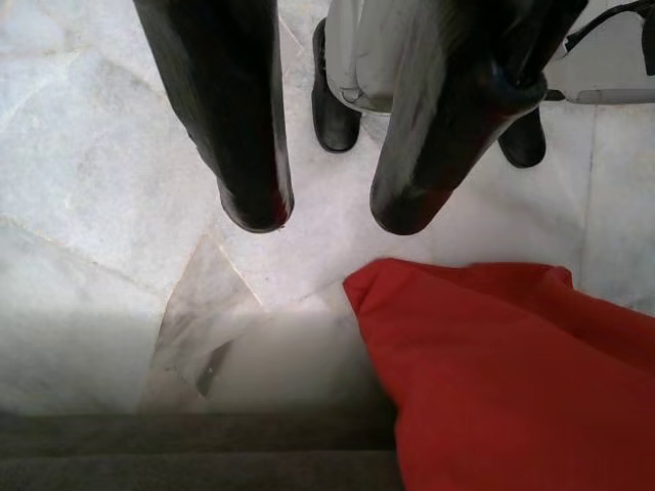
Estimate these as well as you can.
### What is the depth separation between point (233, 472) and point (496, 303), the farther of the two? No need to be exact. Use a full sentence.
In this image, point (496, 303) is behind point (233, 472) by roughly 0.06 meters.

